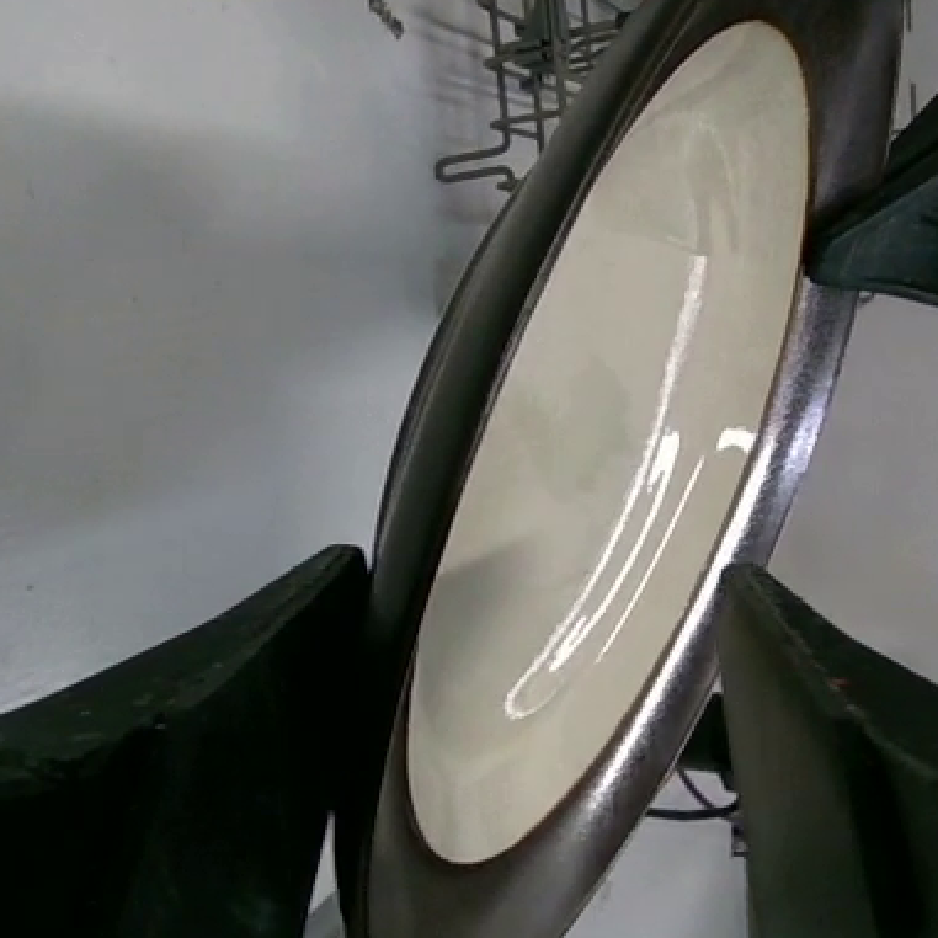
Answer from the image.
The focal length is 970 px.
Operator: Are my finger tips less than 29 centimeters off from the dish rack located at (557, 11)?
Robot: no
